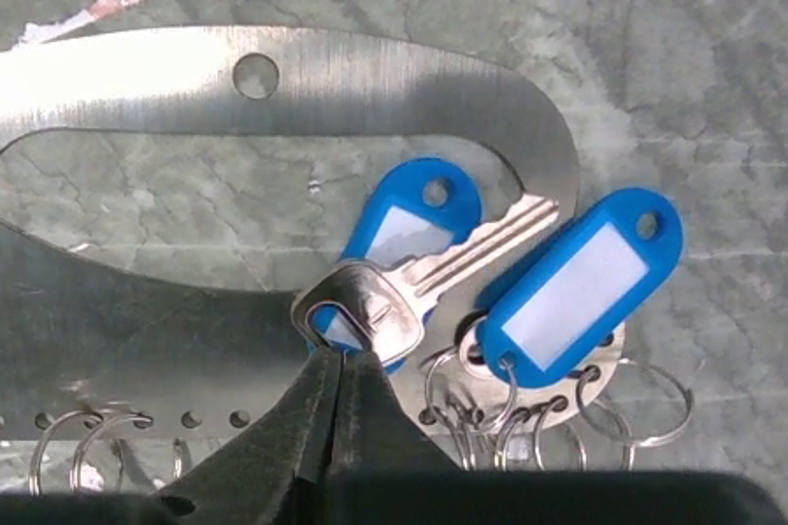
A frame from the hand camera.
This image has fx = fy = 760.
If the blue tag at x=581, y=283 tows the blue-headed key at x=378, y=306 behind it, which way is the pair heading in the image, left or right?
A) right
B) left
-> A
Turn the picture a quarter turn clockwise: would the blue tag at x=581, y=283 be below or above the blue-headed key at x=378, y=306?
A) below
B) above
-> A
